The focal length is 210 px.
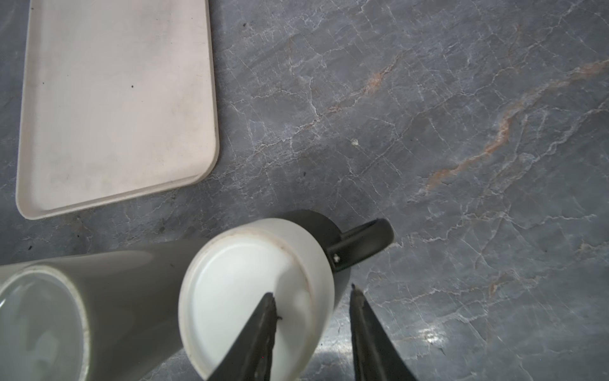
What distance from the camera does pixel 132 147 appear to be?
244 mm

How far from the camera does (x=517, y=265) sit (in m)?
0.16

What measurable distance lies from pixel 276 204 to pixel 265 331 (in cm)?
13.6

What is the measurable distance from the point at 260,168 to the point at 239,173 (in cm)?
2.3

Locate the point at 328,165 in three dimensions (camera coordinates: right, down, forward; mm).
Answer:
(15, -15, 201)

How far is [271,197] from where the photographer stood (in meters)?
0.21

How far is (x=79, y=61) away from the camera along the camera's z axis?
0.916 ft

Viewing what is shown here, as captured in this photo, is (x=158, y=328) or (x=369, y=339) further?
(x=158, y=328)

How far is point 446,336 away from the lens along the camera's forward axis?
0.543 ft

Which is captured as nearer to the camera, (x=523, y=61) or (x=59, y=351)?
(x=59, y=351)

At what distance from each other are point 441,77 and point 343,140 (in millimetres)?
100

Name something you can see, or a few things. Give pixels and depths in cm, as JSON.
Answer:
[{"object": "beige tray", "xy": [115, 98], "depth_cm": 25.9}, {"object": "grey mug", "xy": [132, 290], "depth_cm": 13.1}, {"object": "grey marbled tabletop", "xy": [428, 115], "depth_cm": 18.9}, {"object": "upturned black-and-white mug", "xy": [237, 280], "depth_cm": 9.8}]

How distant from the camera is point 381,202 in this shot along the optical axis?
0.616 feet

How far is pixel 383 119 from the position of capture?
0.20 m

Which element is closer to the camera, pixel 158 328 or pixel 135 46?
pixel 158 328

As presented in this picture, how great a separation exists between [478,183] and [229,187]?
22.2 centimetres

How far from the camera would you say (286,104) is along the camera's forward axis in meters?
0.22

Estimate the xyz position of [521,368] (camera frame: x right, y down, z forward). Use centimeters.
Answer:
(15.0, 12.5, 15.4)
